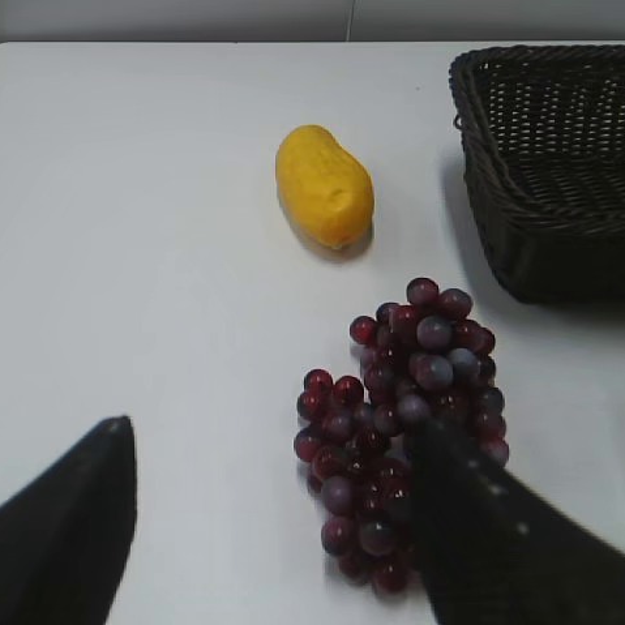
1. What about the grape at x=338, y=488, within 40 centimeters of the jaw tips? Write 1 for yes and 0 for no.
1
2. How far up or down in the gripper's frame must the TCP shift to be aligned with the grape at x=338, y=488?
down by 13.1 centimeters
